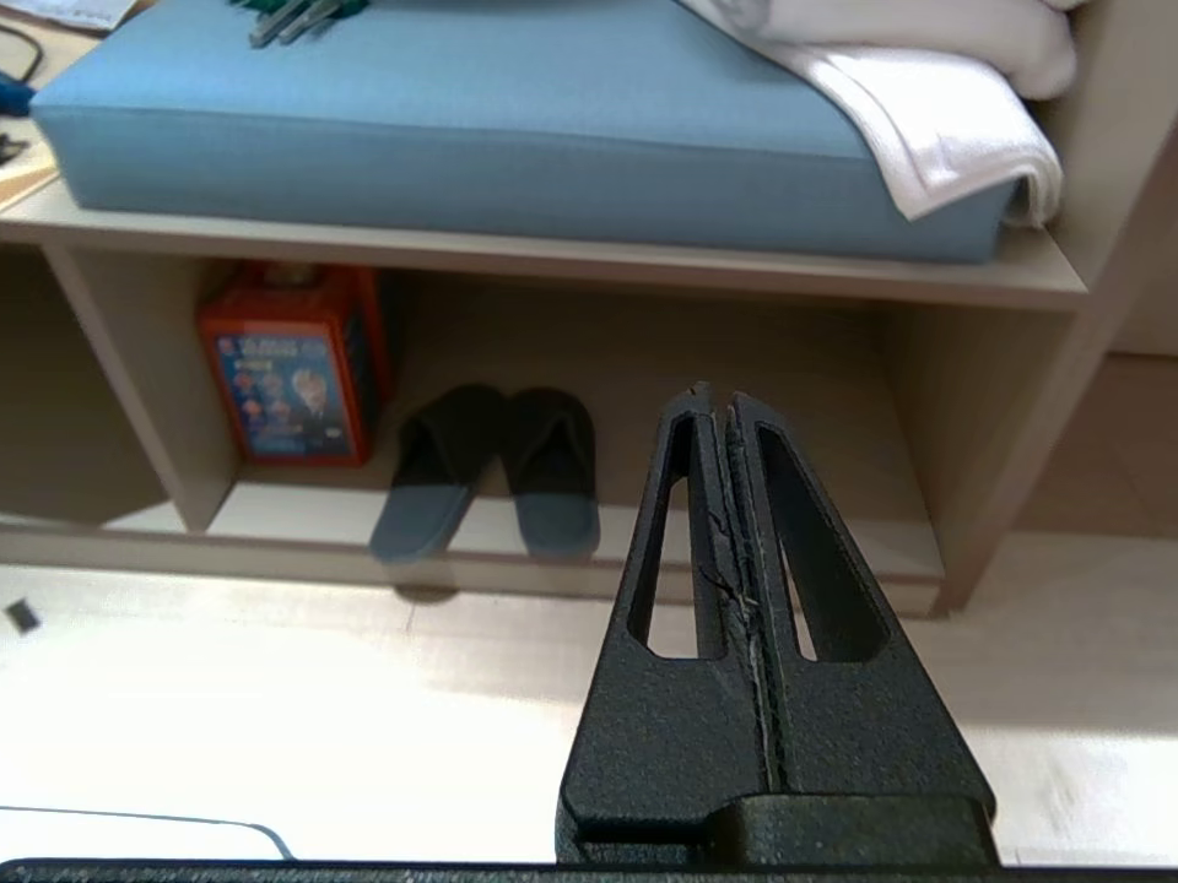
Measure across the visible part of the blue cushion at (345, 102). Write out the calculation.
True size: about 57.4 cm
Opposite edges: (51, 84), (858, 134)
Size in the image = sqrt((858 - 51)^2 + (134 - 84)^2) = 809 px
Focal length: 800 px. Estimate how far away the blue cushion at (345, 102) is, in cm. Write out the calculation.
Distance from the camera = focal length * true size / size in the image = 800 * 57.4 / 809 = 56.8 cm
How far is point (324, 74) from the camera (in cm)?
57.8
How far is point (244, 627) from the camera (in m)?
0.82
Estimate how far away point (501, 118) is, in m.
0.56
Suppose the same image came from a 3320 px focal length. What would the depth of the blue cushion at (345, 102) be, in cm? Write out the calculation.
Distance from the camera = focal length * true size / size in the image = 3320 * 57.4 / 809 = 235.6 cm
